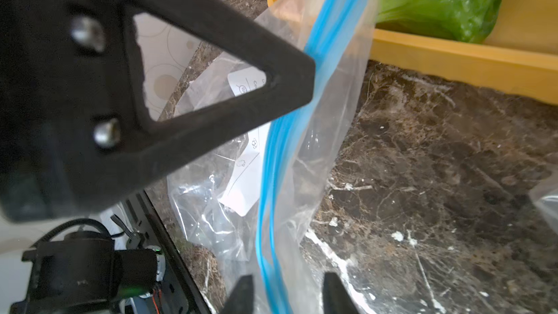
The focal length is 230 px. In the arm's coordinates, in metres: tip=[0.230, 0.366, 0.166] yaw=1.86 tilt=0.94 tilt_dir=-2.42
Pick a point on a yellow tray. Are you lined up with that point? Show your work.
Yellow tray: pixel (543, 57)
Spot straight below the gripper: (367, 265)
Gap right in the image: about 0.131 m
Gap up in the image: about 0.115 m
Image right, in the arm's axes = (cos(yaw), sin(yaw)) = (cos(1.86), sin(1.86)) = (-0.285, 0.958)
Image up, in the arm's axes = (-sin(yaw), cos(yaw)) = (-0.958, -0.285)
Move = gap right * image right + gap up * image up = 0.131 * (-0.285, 0.958) + 0.115 * (-0.958, -0.285) = (-0.148, 0.093) m
Target = tip + move = (0.230, 0.366) + (-0.148, 0.093) = (0.082, 0.459) m
Distance to move = sqrt((-0.148)^2 + 0.093^2) = 0.175 m
Lined up (within 0.02 m)? 0.175 >= 0.02, so no
